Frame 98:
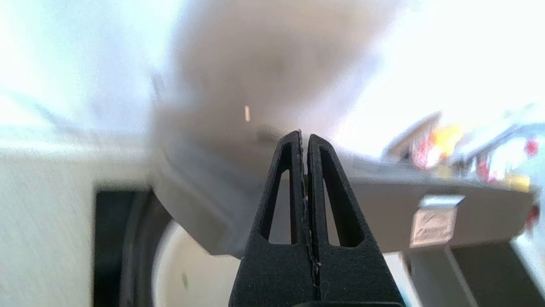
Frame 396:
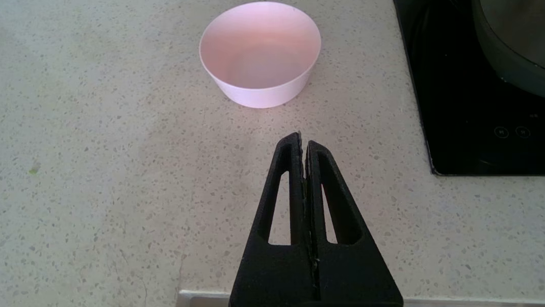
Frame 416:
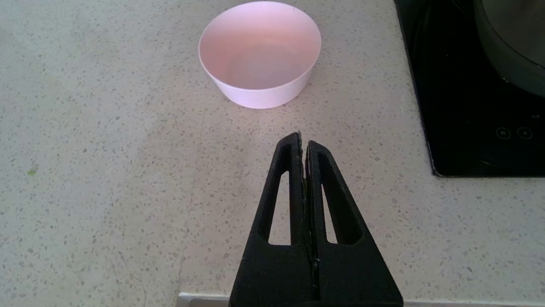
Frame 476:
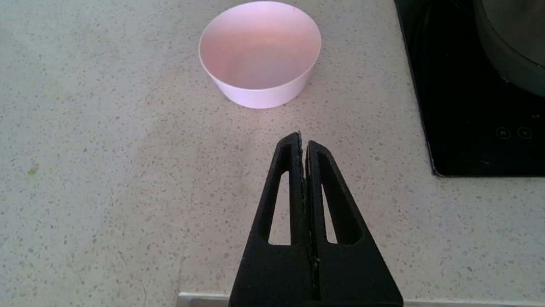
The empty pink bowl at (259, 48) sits 14.6 inches from the camera.
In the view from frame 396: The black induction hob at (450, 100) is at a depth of 13.1 inches.
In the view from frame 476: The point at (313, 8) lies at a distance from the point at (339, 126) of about 7.0 inches.
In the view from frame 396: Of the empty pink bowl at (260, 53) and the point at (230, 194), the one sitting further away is the empty pink bowl at (260, 53).
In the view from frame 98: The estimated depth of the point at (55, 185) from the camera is 20.3 inches.
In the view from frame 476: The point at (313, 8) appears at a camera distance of 16.4 inches.
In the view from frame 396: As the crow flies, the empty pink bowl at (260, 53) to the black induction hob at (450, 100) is 8.0 inches.
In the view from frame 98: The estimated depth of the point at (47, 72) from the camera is 16.2 inches.
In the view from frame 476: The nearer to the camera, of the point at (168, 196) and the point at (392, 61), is the point at (168, 196).
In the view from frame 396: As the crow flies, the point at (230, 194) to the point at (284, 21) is 7.7 inches.
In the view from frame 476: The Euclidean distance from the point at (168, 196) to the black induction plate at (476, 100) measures 12.3 inches.
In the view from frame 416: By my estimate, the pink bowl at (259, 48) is 14.6 inches from the camera.
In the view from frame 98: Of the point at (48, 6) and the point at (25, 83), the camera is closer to the point at (48, 6).
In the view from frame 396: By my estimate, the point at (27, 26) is 16.8 inches from the camera.
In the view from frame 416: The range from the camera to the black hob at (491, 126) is 12.3 inches.
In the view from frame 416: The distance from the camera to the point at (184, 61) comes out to 14.9 inches.
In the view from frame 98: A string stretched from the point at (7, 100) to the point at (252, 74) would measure 13.0 inches.
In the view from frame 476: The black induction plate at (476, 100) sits 13.0 inches from the camera.
